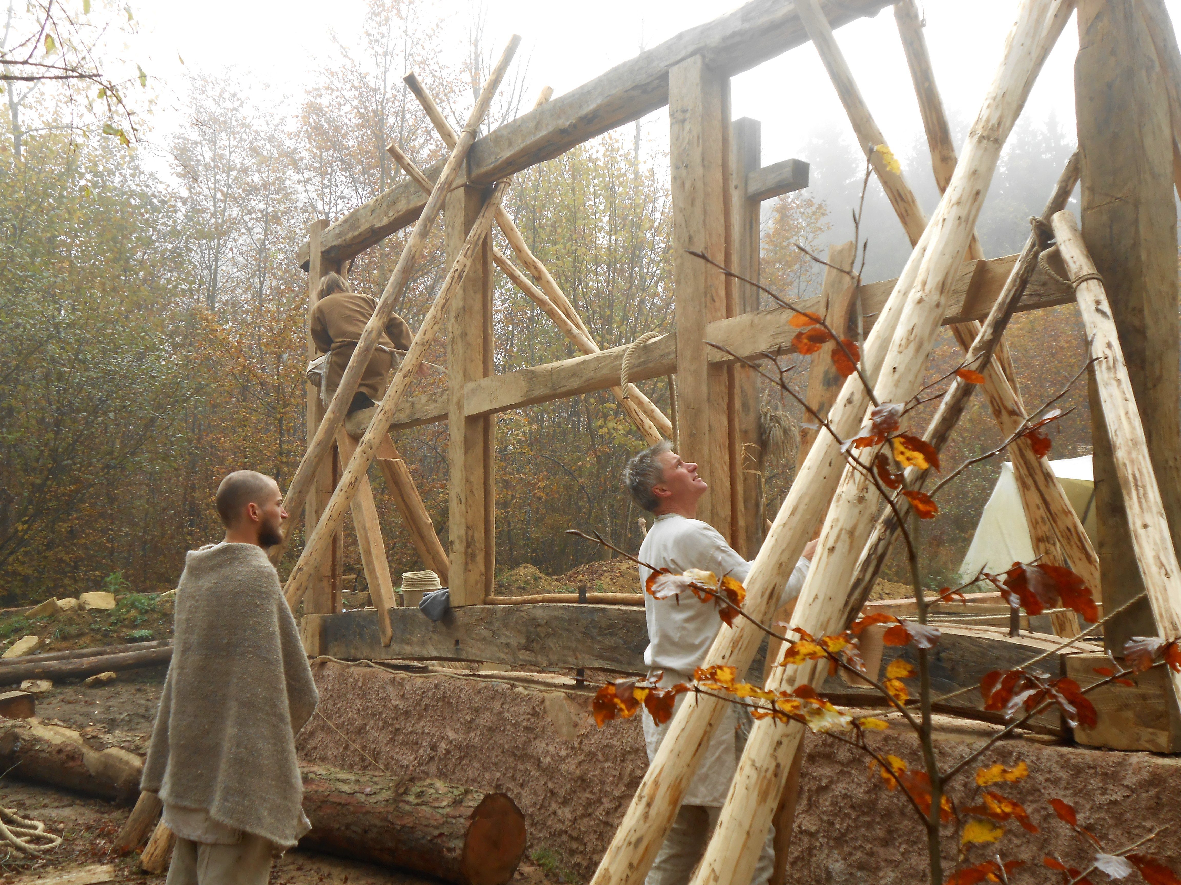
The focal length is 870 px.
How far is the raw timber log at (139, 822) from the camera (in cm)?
457.0
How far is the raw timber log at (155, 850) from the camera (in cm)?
425.4
